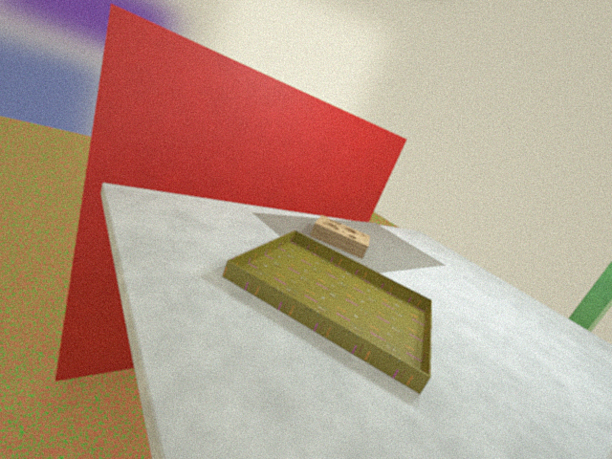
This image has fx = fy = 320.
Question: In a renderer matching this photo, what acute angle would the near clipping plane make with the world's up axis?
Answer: 18°

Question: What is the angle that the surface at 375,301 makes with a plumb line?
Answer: 90°

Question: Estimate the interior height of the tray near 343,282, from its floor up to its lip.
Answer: 3.0cm

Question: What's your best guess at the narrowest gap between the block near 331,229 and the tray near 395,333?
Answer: 10.2cm

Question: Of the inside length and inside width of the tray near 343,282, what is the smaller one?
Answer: 27.9cm

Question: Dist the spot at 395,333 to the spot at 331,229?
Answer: 36.3cm

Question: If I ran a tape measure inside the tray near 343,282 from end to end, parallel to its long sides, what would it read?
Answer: 34.6cm

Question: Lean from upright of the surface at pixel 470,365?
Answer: 90°

